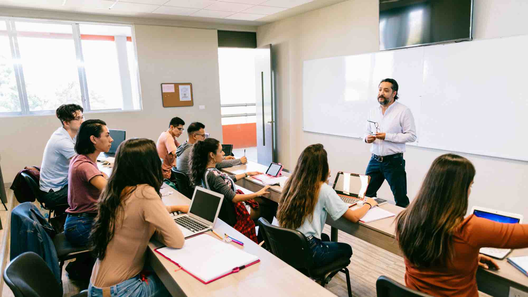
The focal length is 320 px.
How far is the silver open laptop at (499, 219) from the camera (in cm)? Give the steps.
Endpoints: (496, 210), (496, 259)
Real span ≈ 23.1 cm
Span in pixels = 259 - 210 = 49 px
Depth = focal length · real span / span in pixels = 320 · 23.1 / 49 = 150.9 cm
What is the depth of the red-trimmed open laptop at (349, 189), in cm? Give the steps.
Endpoints: (358, 174), (349, 206)
Real span ≈ 25.0 cm
Span in pixels = √((358 - 349)² + (206 - 174)²) = 33 px
Depth = focal length · real span / span in pixels = 320 · 25.0 / 33 = 242.4 cm
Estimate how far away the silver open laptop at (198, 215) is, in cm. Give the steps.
Endpoints: (218, 193), (184, 237)
Real span ≈ 33.9 cm
Span in pixels = √((218 - 184)² + (237 - 193)²) = 56 px
Depth = focal length · real span / span in pixels = 320 · 33.9 / 56 = 193.7 cm
